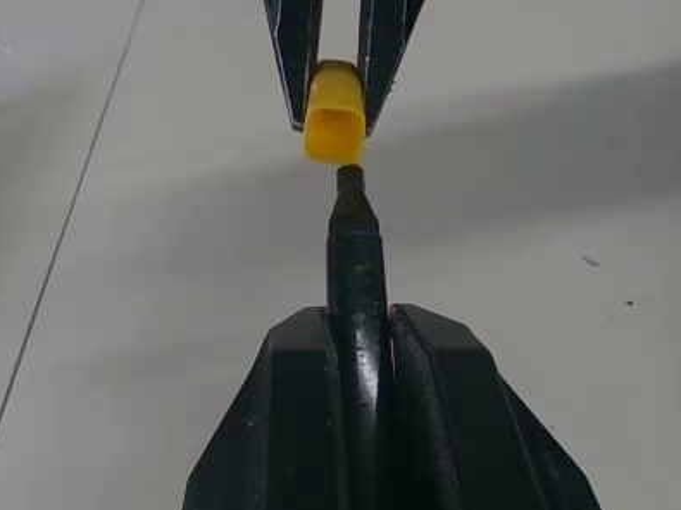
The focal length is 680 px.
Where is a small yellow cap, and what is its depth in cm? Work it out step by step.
Position in the image: (333, 119)
Edges: (307, 112), (364, 112)
Size in the image = 364 - 307 = 57 px
Physical size ≈ 1.0 cm
Distance = focal length * physical size / size in the image = 680 * 1.0 / 57 = 11.9 cm
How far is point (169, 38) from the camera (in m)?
0.41
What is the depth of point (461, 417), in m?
0.07
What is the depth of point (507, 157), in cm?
26.6
